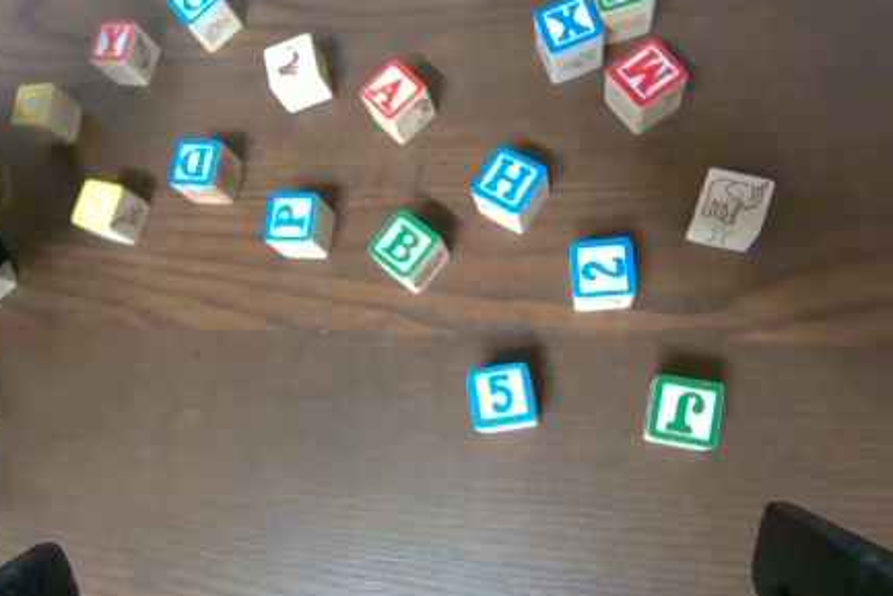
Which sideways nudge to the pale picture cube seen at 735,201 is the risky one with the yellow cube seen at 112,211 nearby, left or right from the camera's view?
Left.
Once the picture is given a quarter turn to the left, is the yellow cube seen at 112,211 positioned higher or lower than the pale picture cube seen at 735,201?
Lower.
